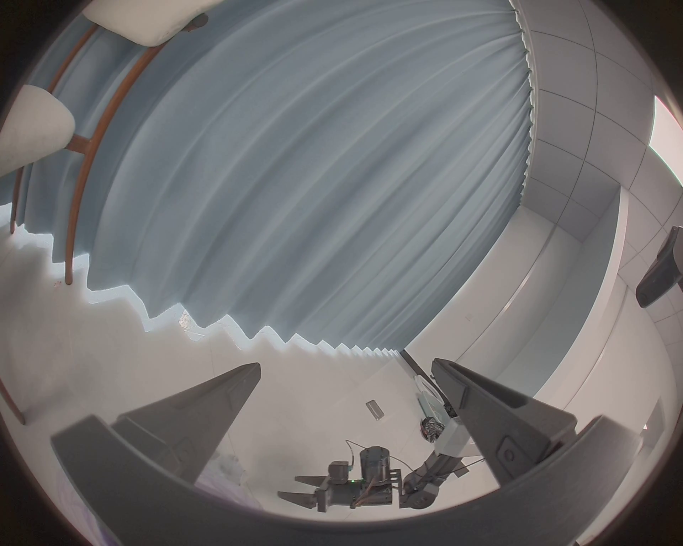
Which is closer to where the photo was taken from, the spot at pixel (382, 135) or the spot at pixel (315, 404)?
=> the spot at pixel (382, 135)
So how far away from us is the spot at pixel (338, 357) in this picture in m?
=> 1.145 metres
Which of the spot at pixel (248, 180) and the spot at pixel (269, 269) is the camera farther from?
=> the spot at pixel (269, 269)
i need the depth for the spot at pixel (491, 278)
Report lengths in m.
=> 2.017 metres
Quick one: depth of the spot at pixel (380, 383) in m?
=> 1.234 metres
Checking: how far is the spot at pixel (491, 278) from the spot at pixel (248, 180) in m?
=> 2.748 metres
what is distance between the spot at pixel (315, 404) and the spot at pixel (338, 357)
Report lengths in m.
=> 0.490 metres
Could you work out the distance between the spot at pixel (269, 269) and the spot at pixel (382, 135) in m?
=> 0.631 metres
